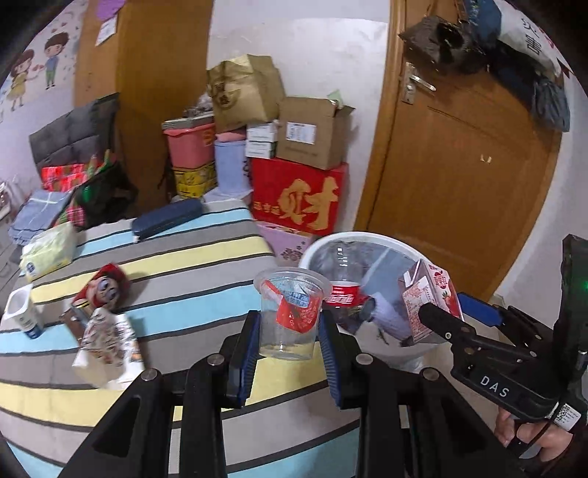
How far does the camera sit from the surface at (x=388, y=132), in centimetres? 74.2 centimetres
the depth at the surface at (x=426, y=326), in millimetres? 148 millimetres
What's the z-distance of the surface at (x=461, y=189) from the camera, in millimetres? 725 millimetres
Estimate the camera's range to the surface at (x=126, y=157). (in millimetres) 720 millimetres
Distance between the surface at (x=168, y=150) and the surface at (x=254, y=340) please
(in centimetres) 117.7 centimetres
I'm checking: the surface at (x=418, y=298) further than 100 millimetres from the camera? yes
